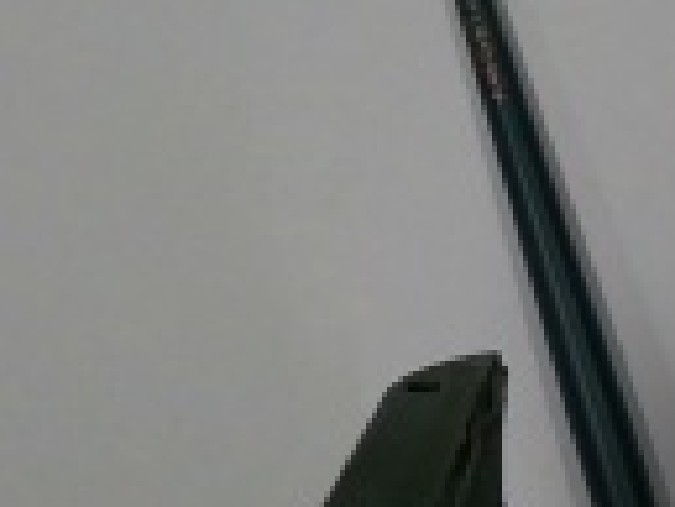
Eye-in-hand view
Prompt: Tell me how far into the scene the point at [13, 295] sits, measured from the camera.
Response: 7.0 in

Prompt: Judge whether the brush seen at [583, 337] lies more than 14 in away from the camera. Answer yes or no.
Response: no

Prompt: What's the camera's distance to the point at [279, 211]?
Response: 6.8 in

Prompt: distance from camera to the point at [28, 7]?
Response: 7.7 in

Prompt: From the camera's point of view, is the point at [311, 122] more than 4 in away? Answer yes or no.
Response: yes

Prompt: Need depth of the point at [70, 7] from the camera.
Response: 7.6 in

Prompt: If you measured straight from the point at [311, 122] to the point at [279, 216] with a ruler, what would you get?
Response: 0.6 in

